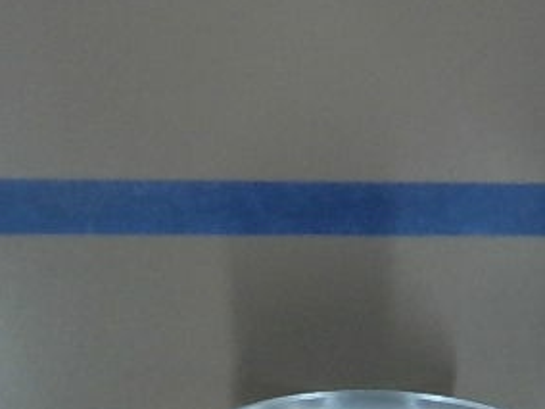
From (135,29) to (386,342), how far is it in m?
0.07

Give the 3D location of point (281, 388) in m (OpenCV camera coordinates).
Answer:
(0.002, 0.035, 0.166)

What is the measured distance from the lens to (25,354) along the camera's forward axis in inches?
6.47

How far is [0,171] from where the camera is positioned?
6.25 inches

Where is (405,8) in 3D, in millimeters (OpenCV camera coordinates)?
(23, -34, 156)

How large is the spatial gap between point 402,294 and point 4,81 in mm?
80

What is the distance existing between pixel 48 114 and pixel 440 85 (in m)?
0.07

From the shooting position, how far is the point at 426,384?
0.17m

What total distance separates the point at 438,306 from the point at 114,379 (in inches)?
2.43

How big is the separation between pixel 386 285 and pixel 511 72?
44 millimetres

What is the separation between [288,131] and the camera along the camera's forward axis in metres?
0.16

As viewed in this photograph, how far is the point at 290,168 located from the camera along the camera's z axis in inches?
6.30

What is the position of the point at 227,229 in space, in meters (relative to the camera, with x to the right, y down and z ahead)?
(-0.008, 0.005, 0.161)

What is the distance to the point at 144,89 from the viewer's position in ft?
0.52

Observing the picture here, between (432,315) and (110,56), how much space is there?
2.94 inches

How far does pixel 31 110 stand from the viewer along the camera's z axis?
157mm

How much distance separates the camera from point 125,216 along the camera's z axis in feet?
0.53

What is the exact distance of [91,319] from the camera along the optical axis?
0.16 m
